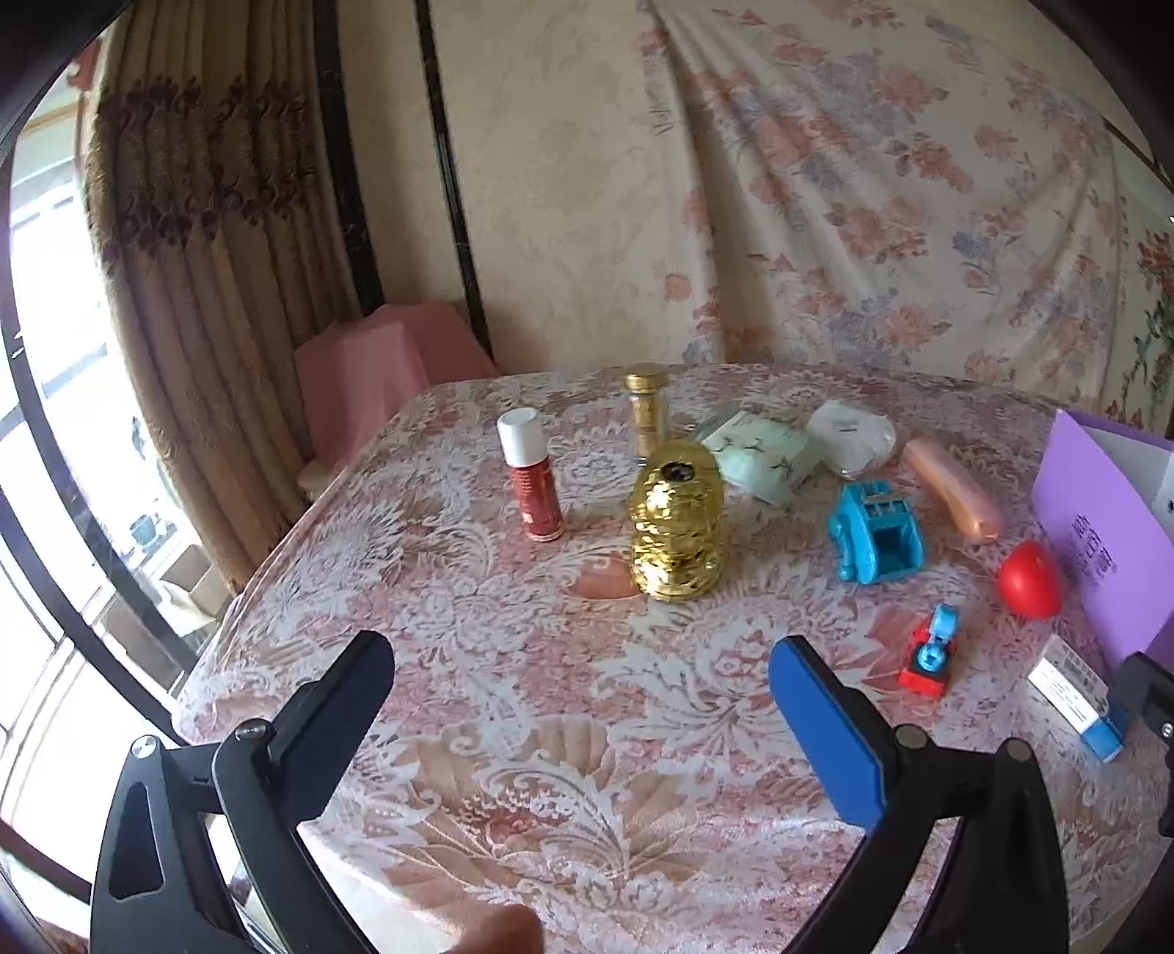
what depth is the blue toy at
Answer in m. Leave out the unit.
0.277
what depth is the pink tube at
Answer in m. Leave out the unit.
0.293
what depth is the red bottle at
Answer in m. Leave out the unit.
0.356
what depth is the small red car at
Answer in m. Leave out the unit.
0.197
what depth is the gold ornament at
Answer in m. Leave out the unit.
0.295
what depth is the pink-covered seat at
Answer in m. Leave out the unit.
0.868
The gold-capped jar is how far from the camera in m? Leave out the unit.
0.431
